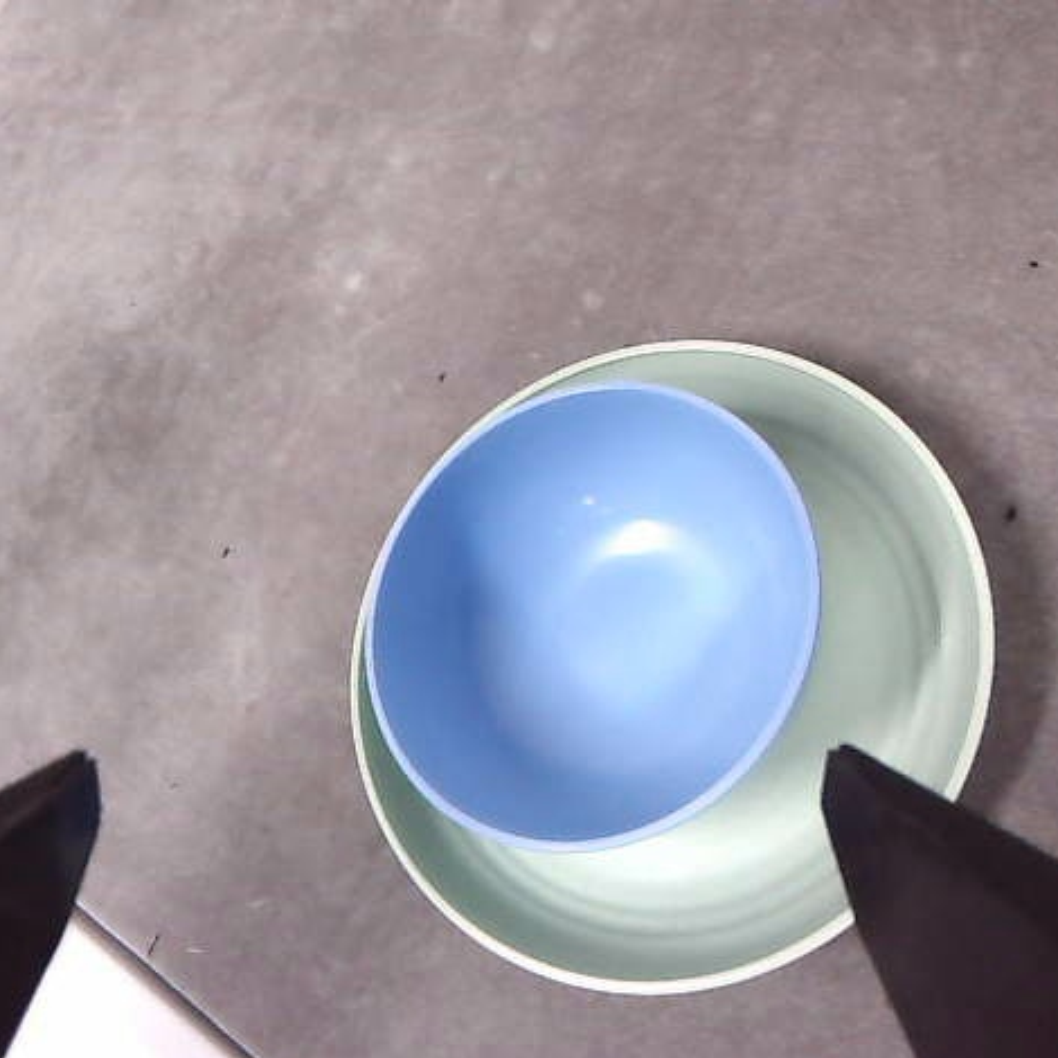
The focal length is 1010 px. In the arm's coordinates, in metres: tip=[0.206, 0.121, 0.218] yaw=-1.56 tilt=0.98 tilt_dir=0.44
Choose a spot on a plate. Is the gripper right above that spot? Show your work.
Plate: at (906, 678)
Going straight down, the gripper lands at: (826, 940)
Error right in the image ≈ 0.029 m
Error up in the image ≈ 0.071 m
Image right, in the arm's axes = (cos(yaw), sin(yaw)) = (cos(-1.56), sin(-1.56)) = (0.011, -1.000)
Image up, in the arm's axes = (-sin(yaw), cos(yaw)) = (1.000, 0.011)
Move = error right × image right + error up × image up = 0.029 × (0.011, -1.000) + 0.071 × (1.000, 0.011) = (0.071, -0.028) m
Target = tip + move = (0.206, 0.121) + (0.071, -0.028) = (0.277, 0.093) m
Length of the move = √(0.071² + (-0.028)²) = 0.076 m
Lined up (within 0.02 m)? 0.076 ≥ 0.02, so no
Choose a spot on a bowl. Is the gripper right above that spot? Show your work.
Bowl: at (595, 611)
Going straight down, the gripper lands at: (826, 940)
Error right in the image ≈ -0.062 m
Error up in the image ≈ 0.108 m
Image right, in the arm's axes = (cos(yaw), sin(yaw)) = (cos(-1.56), sin(-1.56)) = (0.011, -1.000)
Image up, in the arm's axes = (-sin(yaw), cos(yaw)) = (1.000, 0.011)
Move = error right × image right + error up × image up = -0.062 × (0.011, -1.000) + 0.108 × (1.000, 0.011) = (0.107, 0.063) m
Target = tip + move = (0.206, 0.121) + (0.107, 0.063) = (0.313, 0.184) m
Length of the move = √(0.107² + 0.063²) = 0.124 m
Lined up (within 0.02 m)? 0.124 ≥ 0.02, so no
